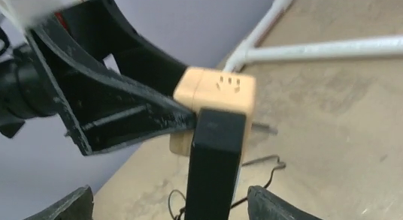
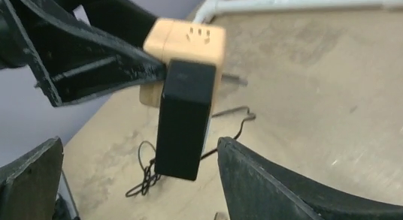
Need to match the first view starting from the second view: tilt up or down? Up.
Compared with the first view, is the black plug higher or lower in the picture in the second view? Higher.
